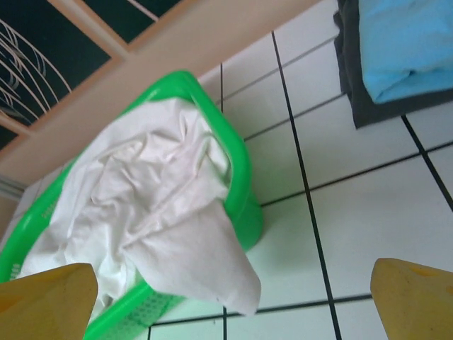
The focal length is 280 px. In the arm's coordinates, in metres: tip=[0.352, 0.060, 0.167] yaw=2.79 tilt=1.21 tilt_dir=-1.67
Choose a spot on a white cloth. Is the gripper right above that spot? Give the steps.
White cloth: at (139, 207)
Spot straight below the gripper: (357, 335)
Error right in the picture: about -0.166 m
Error up in the picture: about 0.125 m
Picture right, in the arm's axes = (cos(yaw), sin(yaw)) = (cos(2.79), sin(2.79)) = (-0.939, 0.344)
Picture up, in the arm's axes = (-sin(yaw), cos(yaw)) = (-0.344, -0.939)
Move = error right * picture right + error up * picture up = -0.166 * (-0.939, 0.344) + 0.125 * (-0.344, -0.939) = (0.113, -0.174) m
Goal = tip + move = (0.352, 0.060) + (0.113, -0.174) = (0.465, -0.114) m
Length of the move = sqrt(0.113^2 + (-0.174)^2) = 0.207 m
Lined up (within 0.02 m)? 0.207 >= 0.02, so no
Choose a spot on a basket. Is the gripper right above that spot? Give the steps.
Basket: at (118, 316)
Spot straight below the gripper: (357, 335)
Error right in the picture: about -0.135 m
Error up in the picture: about 0.012 m
Picture right, in the arm's axes = (cos(yaw), sin(yaw)) = (cos(2.79), sin(2.79)) = (-0.939, 0.344)
Picture up, in the arm's axes = (-sin(yaw), cos(yaw)) = (-0.344, -0.939)
Move = error right * picture right + error up * picture up = -0.135 * (-0.939, 0.344) + 0.012 * (-0.344, -0.939) = (0.123, -0.058) m
Goal = tip + move = (0.352, 0.060) + (0.123, -0.058) = (0.475, 0.002) m
Length of the move = sqrt(0.123^2 + (-0.058)^2) = 0.136 m
Lined up (within 0.02 m)? 0.136 >= 0.02, so no
